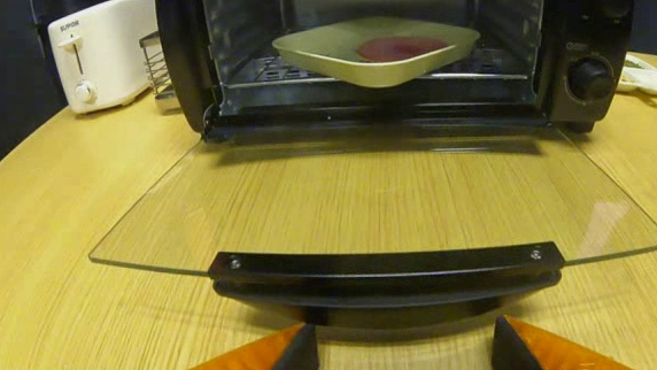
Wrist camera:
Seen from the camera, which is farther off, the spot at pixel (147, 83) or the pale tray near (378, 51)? spot at pixel (147, 83)
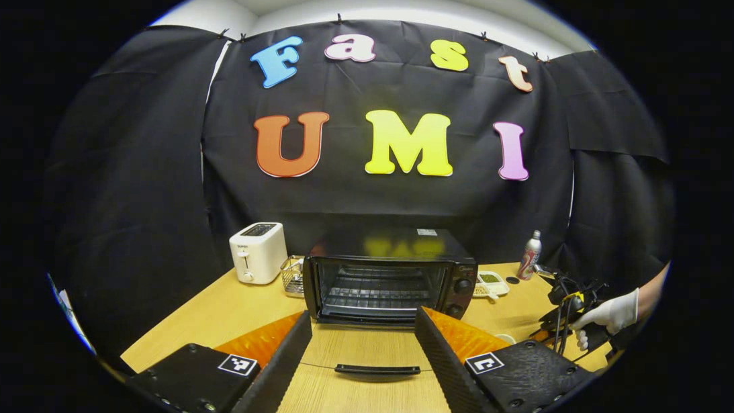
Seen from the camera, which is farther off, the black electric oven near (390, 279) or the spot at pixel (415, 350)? black electric oven near (390, 279)
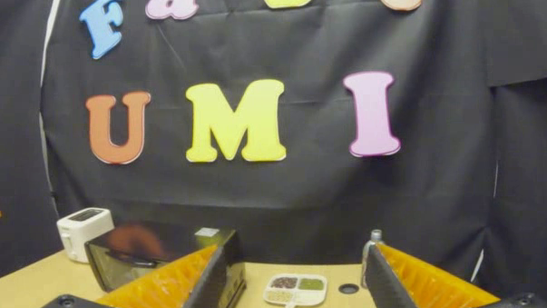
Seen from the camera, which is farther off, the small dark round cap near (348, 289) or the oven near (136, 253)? small dark round cap
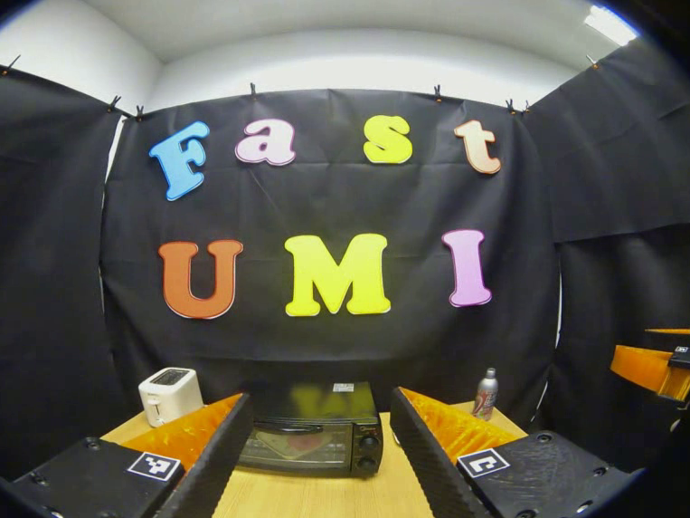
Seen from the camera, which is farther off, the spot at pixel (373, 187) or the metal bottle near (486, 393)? spot at pixel (373, 187)
